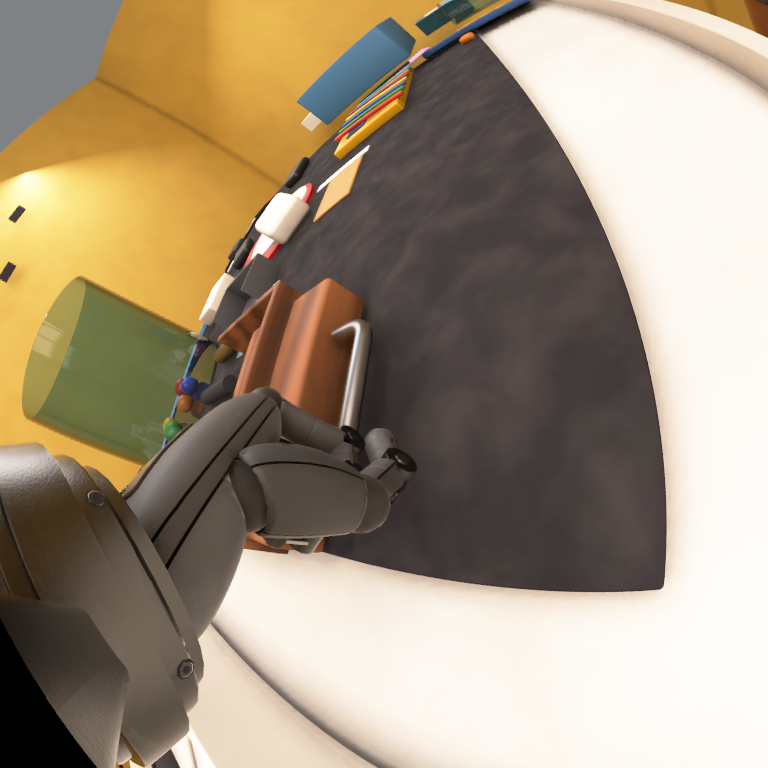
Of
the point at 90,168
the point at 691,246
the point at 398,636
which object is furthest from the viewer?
the point at 90,168

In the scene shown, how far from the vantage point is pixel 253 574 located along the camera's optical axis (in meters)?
0.28

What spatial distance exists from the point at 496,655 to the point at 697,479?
118 millimetres

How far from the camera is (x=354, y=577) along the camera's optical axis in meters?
0.20

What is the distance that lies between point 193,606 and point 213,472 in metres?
0.03

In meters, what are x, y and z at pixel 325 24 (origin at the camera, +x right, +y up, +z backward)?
(-0.330, 2.026, -1.133)

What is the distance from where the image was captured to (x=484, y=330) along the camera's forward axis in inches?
7.29

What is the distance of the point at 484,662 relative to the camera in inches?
4.74

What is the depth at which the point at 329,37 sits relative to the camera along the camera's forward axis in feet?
3.99

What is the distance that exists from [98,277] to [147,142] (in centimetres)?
110.2

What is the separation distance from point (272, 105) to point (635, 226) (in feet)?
8.14

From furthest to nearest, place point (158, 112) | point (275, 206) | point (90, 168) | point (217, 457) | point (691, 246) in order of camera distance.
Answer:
point (158, 112), point (90, 168), point (275, 206), point (691, 246), point (217, 457)

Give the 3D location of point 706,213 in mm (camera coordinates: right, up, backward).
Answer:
(178, 94, -111)

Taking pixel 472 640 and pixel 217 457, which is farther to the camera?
pixel 472 640

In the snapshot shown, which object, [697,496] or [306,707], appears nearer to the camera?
[697,496]

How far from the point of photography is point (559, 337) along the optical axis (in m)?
0.15

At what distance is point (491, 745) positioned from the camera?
9.2cm

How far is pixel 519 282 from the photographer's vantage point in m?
0.18

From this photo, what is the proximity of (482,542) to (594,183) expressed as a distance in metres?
0.23

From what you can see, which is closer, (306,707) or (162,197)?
(306,707)

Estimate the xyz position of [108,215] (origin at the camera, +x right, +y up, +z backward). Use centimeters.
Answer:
(-157.0, 96.0, -132.9)

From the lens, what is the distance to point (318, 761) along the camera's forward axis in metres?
0.11

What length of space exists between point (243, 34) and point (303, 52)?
0.42 m
